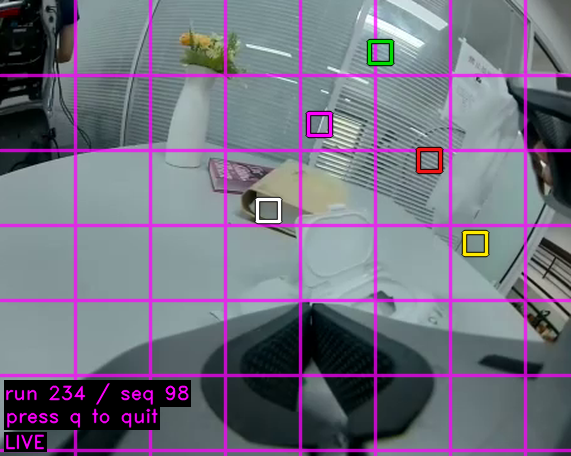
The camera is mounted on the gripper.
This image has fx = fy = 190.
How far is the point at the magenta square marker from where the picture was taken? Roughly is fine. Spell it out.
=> Seventy-seven centimetres
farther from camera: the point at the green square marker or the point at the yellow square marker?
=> The point at the yellow square marker
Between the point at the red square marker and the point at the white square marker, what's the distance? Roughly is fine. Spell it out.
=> Ninety-six centimetres
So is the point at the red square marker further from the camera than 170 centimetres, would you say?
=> No
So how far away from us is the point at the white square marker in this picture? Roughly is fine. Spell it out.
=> Twenty-eight centimetres
